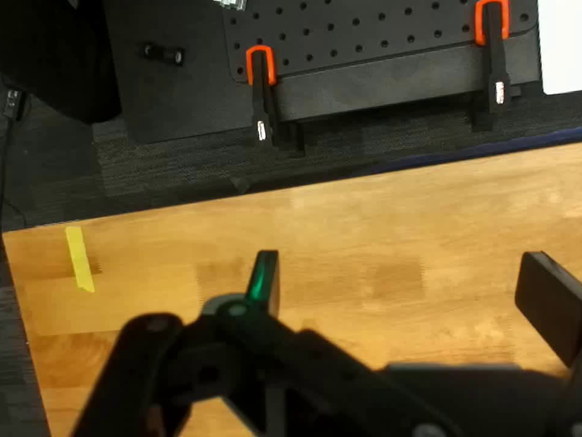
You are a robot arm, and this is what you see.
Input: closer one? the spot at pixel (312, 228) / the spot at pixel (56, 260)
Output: the spot at pixel (312, 228)
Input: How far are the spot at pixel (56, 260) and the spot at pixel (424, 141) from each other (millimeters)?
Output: 986 mm
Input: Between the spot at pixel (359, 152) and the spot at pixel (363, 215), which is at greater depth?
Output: the spot at pixel (359, 152)
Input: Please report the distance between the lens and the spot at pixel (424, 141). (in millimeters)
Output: 1257 mm
